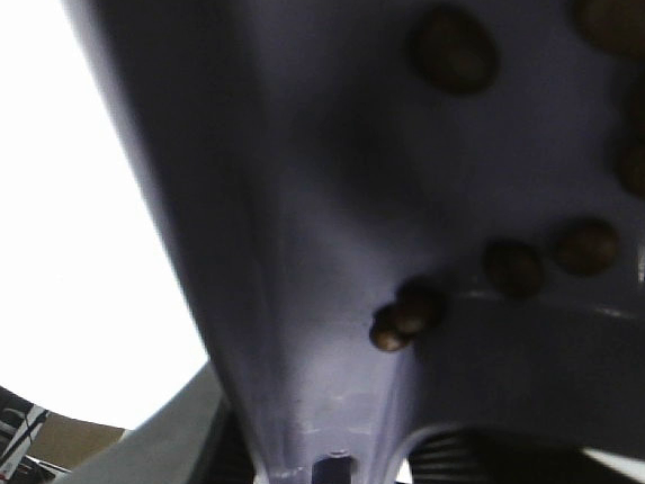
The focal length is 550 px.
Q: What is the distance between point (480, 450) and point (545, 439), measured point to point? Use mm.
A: 10
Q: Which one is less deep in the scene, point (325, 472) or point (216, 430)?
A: point (216, 430)
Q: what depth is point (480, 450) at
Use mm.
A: 72
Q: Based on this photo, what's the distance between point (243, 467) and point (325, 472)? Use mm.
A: 54
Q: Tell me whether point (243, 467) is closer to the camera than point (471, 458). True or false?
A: False.
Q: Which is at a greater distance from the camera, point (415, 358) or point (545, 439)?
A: point (415, 358)
